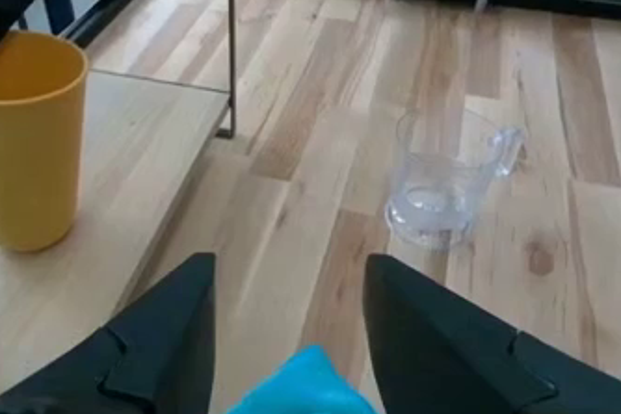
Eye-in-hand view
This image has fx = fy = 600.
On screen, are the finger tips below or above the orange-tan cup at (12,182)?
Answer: Below
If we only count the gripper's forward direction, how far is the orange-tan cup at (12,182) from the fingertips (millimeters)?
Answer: 224mm
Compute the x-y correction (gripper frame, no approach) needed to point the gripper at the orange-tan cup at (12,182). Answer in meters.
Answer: Left: 0.144m; down: 0.063m
